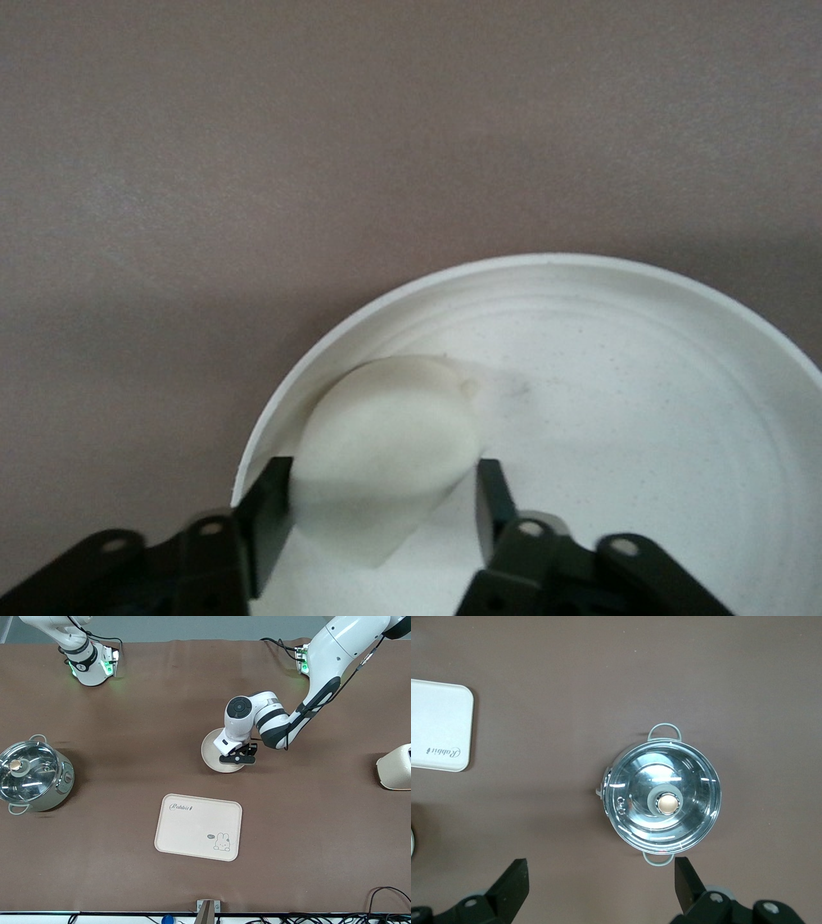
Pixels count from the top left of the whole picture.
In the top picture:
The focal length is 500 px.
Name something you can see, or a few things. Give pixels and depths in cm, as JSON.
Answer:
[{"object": "bun", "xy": [385, 456], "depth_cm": 13.9}]

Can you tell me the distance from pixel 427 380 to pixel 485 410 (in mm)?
31

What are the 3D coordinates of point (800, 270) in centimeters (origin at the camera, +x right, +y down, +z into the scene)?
(12.2, -1.3, 15.7)

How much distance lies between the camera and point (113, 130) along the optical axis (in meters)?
0.166

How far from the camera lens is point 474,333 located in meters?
0.162

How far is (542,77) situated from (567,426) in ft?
0.370

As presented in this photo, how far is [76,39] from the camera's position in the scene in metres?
0.162

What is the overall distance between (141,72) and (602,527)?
219mm

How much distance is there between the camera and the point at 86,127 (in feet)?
0.547

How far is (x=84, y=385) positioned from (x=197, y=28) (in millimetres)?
132

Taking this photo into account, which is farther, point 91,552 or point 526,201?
point 526,201

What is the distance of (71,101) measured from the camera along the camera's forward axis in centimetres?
16.6

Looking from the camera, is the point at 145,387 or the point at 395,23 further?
the point at 145,387

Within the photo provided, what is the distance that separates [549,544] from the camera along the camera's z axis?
10.8cm

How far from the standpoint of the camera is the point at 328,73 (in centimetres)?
15.8

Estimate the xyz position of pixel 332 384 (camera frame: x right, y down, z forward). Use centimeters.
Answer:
(-2.7, 2.3, 16.1)

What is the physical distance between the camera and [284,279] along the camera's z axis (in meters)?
0.170

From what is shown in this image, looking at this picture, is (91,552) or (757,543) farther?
(757,543)
